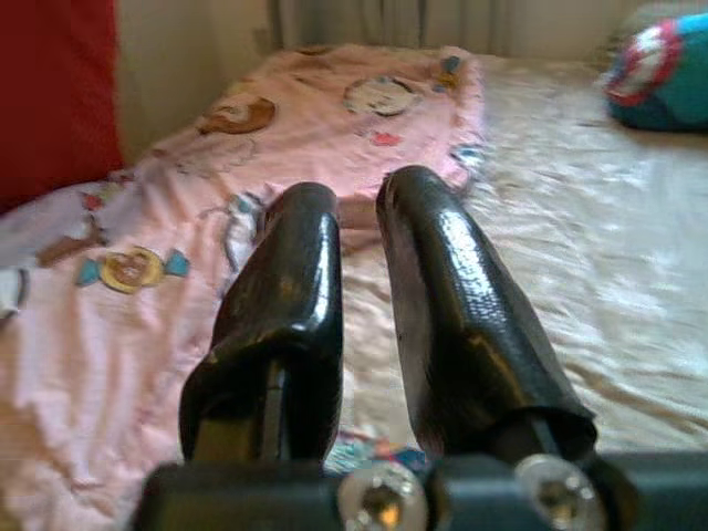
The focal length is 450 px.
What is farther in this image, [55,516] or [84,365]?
[84,365]

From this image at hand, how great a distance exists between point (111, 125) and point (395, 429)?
0.69 m

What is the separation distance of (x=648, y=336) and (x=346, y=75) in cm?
86.6

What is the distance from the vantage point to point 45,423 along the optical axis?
41.8 cm

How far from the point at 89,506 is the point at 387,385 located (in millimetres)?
293

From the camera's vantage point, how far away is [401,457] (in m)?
0.42

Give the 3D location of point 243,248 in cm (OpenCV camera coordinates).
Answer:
(-13.5, -1.6, 57.0)

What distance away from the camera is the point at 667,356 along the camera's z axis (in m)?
0.51

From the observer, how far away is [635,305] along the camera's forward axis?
0.57 m

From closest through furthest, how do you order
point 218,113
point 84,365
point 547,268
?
point 84,365, point 547,268, point 218,113

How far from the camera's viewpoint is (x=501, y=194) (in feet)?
2.51

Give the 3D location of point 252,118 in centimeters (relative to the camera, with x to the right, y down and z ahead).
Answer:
(-20.4, -29.8, 93.5)

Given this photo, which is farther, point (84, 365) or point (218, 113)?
point (218, 113)

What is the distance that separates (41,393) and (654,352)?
0.66 meters

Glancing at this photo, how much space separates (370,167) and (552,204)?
317 mm

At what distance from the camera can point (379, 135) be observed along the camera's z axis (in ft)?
2.89

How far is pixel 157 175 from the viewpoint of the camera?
80.2cm

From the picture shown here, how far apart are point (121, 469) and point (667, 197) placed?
869 millimetres

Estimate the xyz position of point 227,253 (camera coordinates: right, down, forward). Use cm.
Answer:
(-15.2, -0.8, 55.3)

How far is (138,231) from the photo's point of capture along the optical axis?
663 mm

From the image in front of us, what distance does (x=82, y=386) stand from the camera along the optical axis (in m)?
0.45

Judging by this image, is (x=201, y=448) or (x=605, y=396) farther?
(x=605, y=396)

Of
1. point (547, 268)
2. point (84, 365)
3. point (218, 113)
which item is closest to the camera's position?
point (84, 365)
